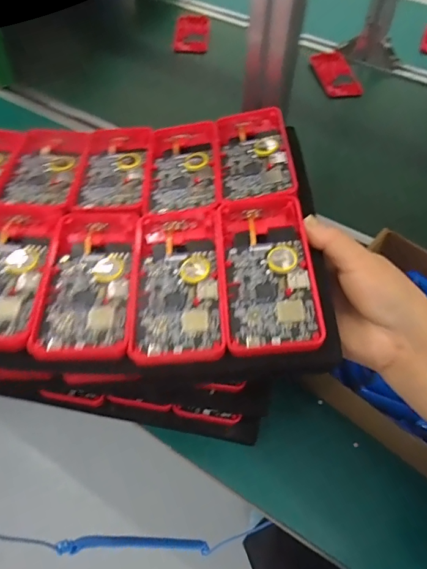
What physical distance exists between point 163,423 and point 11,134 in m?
0.315

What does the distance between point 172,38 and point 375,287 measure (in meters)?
0.726

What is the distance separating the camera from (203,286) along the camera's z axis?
293 mm

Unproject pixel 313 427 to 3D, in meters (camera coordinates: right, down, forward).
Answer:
(0.094, 0.135, 0.399)

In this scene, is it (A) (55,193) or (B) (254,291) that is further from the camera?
(A) (55,193)

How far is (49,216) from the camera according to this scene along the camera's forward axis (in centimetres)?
33.9

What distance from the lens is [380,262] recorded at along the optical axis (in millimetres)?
296

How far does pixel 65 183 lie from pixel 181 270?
0.150m

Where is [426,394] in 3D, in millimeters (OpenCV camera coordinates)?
(141, 73, 281)

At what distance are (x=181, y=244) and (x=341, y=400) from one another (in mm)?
218

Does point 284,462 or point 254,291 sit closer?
point 254,291

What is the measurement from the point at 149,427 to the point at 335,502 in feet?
0.580

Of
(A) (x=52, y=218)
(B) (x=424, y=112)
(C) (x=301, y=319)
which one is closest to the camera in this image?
(C) (x=301, y=319)

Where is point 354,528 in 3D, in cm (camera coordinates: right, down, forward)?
(11.9, 20.7, 35.8)

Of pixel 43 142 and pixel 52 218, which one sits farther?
pixel 43 142

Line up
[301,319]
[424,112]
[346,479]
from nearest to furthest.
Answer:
[301,319] → [346,479] → [424,112]

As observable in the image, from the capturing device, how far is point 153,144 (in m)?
0.398

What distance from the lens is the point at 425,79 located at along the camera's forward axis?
0.763 meters

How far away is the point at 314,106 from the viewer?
0.725 metres

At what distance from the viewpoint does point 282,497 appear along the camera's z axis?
376 millimetres

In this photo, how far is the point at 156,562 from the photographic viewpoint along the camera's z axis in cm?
78.7

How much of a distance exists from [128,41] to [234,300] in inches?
29.14

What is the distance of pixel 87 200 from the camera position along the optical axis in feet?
1.176
